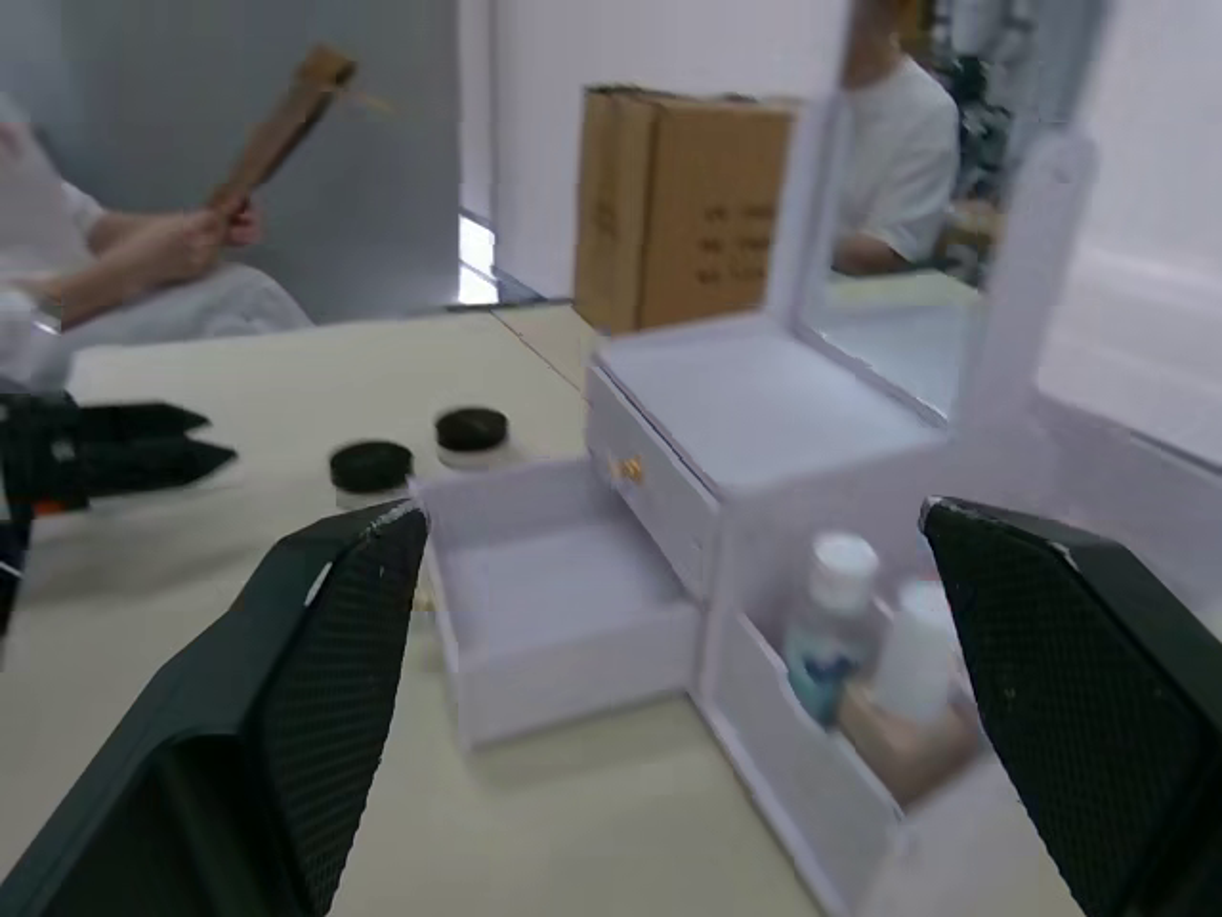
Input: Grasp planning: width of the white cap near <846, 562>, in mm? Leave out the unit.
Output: 21
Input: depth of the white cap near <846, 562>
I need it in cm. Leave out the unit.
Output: 25.7
